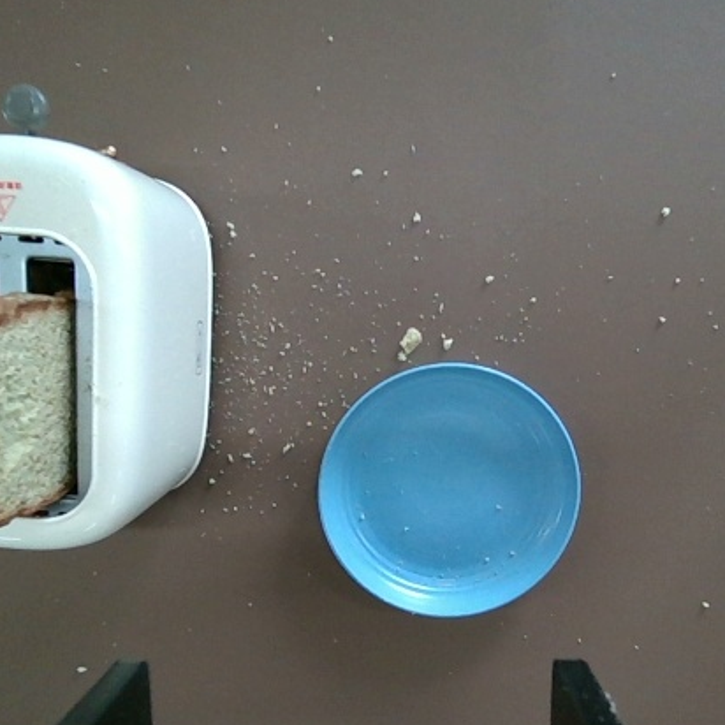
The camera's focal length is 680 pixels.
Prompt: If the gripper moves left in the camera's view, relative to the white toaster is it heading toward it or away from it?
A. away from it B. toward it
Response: B.

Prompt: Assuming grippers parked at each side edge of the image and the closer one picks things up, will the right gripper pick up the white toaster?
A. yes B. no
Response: B.

